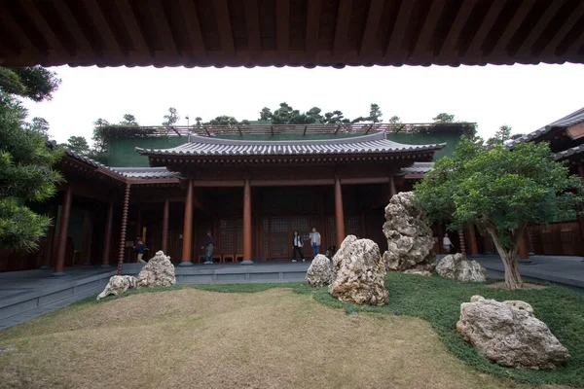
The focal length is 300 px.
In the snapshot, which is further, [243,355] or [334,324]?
[334,324]

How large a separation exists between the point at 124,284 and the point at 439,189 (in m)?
9.06

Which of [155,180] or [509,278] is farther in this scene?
[155,180]

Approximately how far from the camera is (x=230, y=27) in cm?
243

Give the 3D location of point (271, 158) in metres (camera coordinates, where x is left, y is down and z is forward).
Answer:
(0.80, -1.39, 11.42)

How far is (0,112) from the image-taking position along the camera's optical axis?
4.09 metres

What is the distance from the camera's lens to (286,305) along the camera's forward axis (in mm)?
6254

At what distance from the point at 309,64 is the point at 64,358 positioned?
5289 millimetres

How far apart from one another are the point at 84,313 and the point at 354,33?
8.09 m

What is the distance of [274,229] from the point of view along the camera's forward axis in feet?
48.7

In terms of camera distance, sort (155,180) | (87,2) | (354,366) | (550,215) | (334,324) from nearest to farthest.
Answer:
(87,2)
(354,366)
(334,324)
(550,215)
(155,180)

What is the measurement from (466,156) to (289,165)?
6410 millimetres

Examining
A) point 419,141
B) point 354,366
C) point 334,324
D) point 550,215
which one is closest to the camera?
point 354,366

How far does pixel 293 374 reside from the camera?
4.02m

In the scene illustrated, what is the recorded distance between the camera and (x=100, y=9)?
92.0 inches

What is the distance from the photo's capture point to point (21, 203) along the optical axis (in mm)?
14672

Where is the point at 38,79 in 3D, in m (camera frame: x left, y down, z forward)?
(8.13, -3.70, 9.61)

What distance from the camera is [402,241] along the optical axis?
8.95 m

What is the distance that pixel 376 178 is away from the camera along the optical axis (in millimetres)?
12422

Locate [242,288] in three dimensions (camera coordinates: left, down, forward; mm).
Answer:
(1438, 2747, 8766)

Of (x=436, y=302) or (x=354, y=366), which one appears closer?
(x=354, y=366)

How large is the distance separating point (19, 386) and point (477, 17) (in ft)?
20.9

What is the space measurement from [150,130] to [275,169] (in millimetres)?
14042
